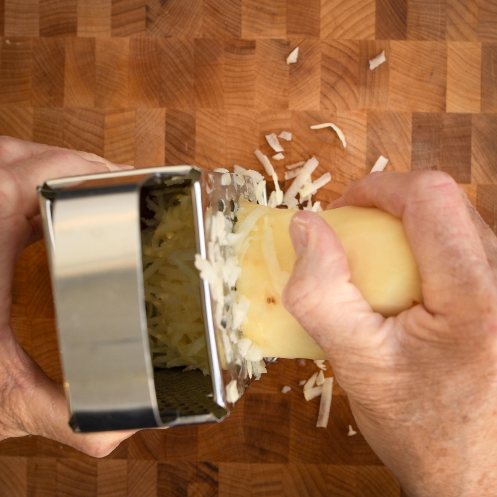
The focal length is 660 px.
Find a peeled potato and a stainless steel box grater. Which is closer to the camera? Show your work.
Peeled potato: at (278, 261), depth ≈ 32.5 cm
Stainless steel box grater: at (119, 300), depth ≈ 26.0 cm
Depths: 26.0 < 32.5
Closer to the camera: stainless steel box grater
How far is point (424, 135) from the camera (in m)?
0.46
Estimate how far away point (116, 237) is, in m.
0.26
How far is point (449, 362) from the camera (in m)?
0.30
